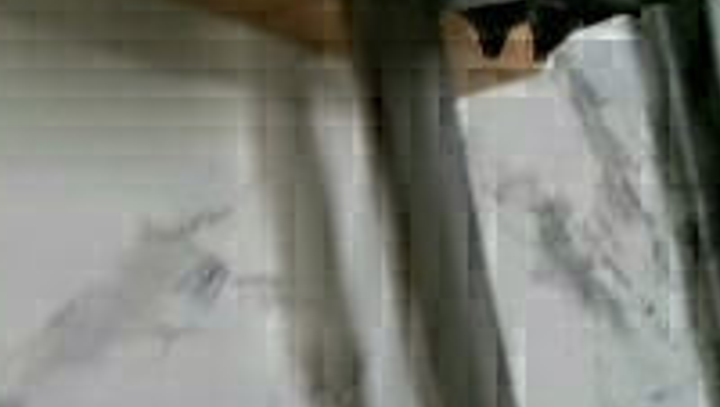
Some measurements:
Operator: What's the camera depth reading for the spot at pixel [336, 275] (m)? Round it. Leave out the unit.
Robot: 0.20
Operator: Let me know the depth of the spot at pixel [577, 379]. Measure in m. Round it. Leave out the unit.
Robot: 0.27
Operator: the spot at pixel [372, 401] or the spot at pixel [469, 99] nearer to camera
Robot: spot at pixel [372, 401]
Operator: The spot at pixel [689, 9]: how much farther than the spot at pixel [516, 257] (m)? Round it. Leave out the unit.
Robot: 0.09
